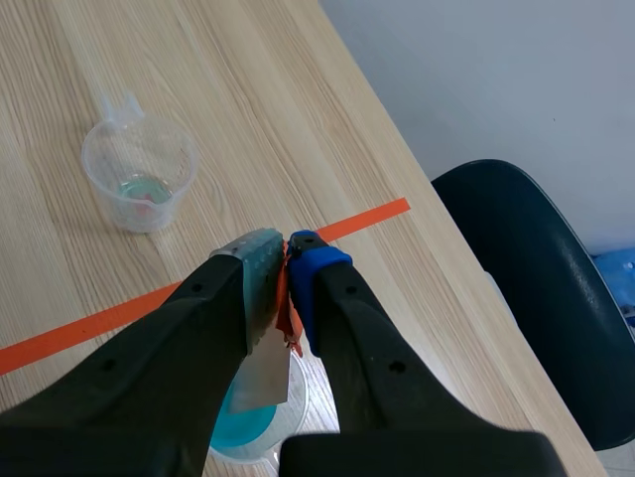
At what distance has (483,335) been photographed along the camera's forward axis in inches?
20.26

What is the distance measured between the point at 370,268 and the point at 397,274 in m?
0.039

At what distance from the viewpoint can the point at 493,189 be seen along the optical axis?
0.571 m

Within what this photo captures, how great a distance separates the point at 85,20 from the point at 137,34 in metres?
0.057

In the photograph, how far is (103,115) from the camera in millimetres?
424

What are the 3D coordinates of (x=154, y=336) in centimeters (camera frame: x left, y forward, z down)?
(3.1, 7.1, 1.8)

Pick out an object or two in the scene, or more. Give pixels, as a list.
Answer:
- blue beaker [260, 421]
- strip [266, 376]

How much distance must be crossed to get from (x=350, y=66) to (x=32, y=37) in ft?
1.362

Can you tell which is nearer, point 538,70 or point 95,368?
point 95,368

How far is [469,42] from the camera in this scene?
90.4 centimetres

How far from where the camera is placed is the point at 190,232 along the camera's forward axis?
0.413m

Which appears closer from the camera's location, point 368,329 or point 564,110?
point 368,329

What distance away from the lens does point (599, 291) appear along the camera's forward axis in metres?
0.537

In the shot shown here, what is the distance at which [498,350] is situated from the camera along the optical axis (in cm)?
51.5

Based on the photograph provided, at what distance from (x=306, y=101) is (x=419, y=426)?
54.0 centimetres

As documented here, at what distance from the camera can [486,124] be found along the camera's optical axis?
112.6 cm

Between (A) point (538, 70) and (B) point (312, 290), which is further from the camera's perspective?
(A) point (538, 70)

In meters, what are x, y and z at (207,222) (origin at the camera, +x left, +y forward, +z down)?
(0.126, 0.425, -0.016)
